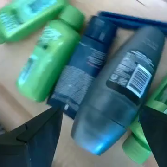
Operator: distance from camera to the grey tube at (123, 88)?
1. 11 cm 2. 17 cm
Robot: 1.
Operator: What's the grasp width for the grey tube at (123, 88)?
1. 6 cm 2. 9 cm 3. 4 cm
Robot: 3.
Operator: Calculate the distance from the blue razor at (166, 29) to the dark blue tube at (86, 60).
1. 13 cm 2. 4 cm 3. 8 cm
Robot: 3.
